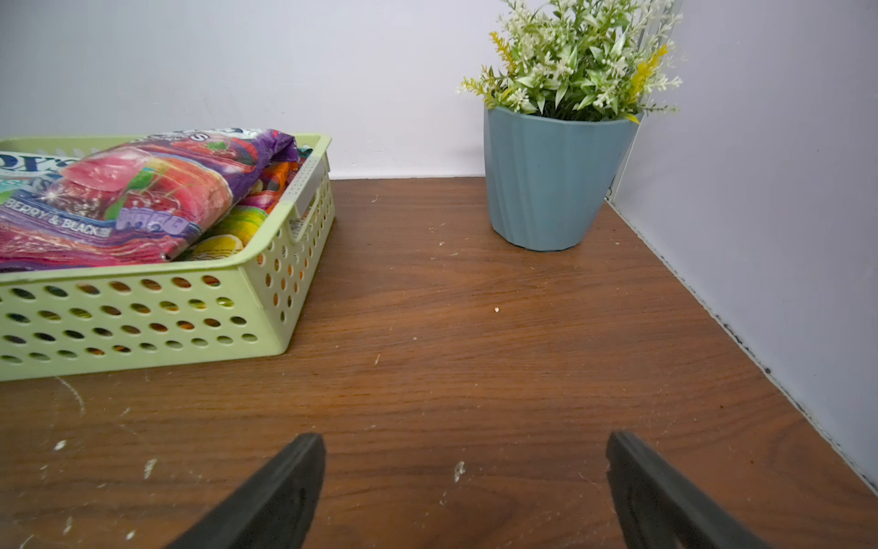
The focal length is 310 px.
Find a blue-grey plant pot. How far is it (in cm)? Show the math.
Position in the image: (546, 180)
Edges: (548, 251), (561, 120)
Span in pixels = √((561 − 548)² + (251 − 120)²) = 132 px
Physical span ≈ 12.1 cm
Distance from the camera = focal length × physical span ÷ span in pixels = 310 × 12.1 ÷ 132 = 28.4 cm
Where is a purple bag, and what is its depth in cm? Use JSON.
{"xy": [119, 200], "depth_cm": 17.8}
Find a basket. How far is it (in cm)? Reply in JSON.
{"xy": [142, 322], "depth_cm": 18.1}
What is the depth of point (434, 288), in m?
0.280
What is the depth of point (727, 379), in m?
0.218
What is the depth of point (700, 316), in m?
0.264
